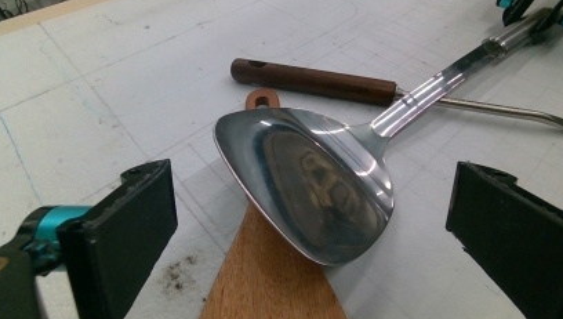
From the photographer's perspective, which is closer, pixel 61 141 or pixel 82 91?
pixel 61 141

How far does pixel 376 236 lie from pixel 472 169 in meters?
0.07

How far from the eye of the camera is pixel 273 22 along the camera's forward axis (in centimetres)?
30.0

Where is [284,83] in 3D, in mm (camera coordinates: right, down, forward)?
(3, -58, 227)

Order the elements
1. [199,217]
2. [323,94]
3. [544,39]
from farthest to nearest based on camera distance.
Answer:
[544,39] → [323,94] → [199,217]

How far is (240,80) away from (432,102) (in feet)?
0.47

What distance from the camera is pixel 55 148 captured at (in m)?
0.20

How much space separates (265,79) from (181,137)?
0.252ft

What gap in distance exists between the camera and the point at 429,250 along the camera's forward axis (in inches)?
6.05

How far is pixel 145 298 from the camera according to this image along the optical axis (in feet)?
0.46

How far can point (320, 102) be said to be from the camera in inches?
8.84

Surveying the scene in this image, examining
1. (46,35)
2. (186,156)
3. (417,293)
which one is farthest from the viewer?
(46,35)

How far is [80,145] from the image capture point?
20.3 cm

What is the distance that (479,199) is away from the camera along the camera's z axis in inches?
3.38

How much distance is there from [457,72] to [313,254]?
191 mm

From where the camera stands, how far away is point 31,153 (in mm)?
199

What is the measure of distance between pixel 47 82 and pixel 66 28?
3.70 inches

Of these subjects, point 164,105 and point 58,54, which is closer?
point 164,105

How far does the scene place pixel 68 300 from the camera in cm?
13.9

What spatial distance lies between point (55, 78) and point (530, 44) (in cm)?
41.9

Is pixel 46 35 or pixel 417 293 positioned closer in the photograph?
pixel 417 293

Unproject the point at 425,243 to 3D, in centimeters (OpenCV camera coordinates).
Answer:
(7.5, 4.4, 15.6)

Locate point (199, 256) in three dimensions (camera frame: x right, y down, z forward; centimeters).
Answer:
(-4.2, 5.0, 15.4)
